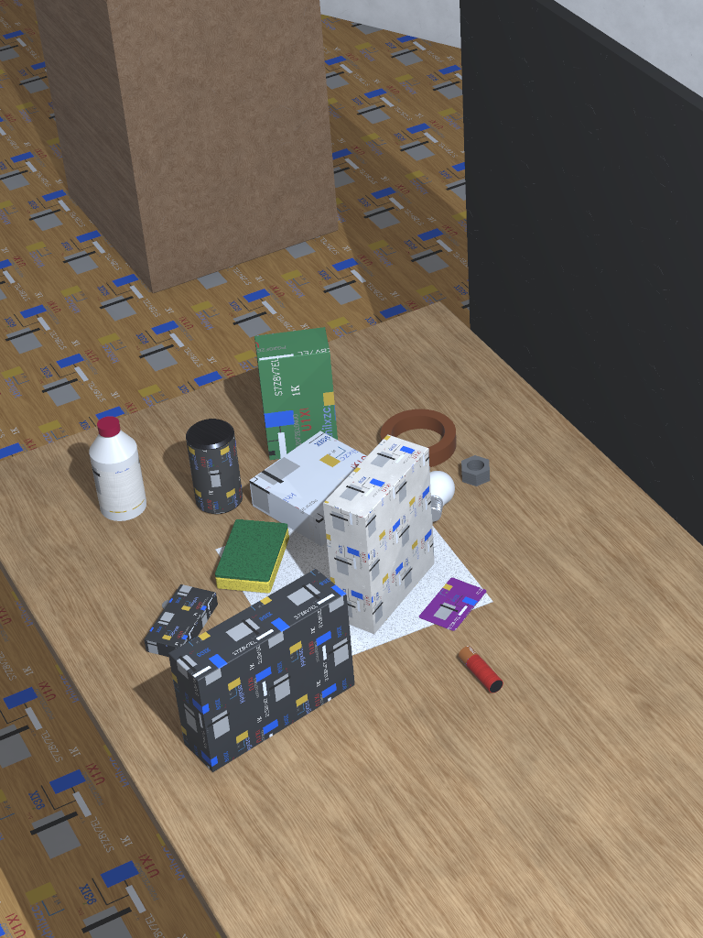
Which is farther away in this picture, point column 329, row 322 or point column 451, row 719? Reply in plain English. Answer: Depth comparison of point column 329, row 322 and point column 451, row 719: the farther is point column 329, row 322.
Which is farther away in this picture, the nut at pixel column 475, row 470 or point column 324, row 687? Reply in plain English. Answer: Depth comparison of the nut at pixel column 475, row 470 and point column 324, row 687: the farther is the nut at pixel column 475, row 470.
Which is farther away in this picture, point column 176, row 43 or the battery at pixel column 481, row 670? Reply in plain English. Answer: Depth comparison of point column 176, row 43 and the battery at pixel column 481, row 670: the farther is point column 176, row 43.
the depth at the box at pixel column 305, row 484? Reply in plain English. Answer: The depth of the box at pixel column 305, row 484 is 2.57 m.
Check whether the distance from the camera to point column 125, row 435 exceeds 1.1 m. Answer: yes
How far away from the viewer does point column 621, row 322 sit? Reply in plain English. Answer: The distance from the camera to point column 621, row 322 is 2.60 m.
The nut at pixel column 475, row 470 and the box at pixel column 305, row 484: distance? Reply in plain English. Answer: The vector from the nut at pixel column 475, row 470 to the box at pixel column 305, row 484 has a length of 0.25 m.
What's the distance to point column 357, row 643 from the camera position? Reply in plain English. Answer: Looking through the camera, point column 357, row 643 is about 2.39 m away.
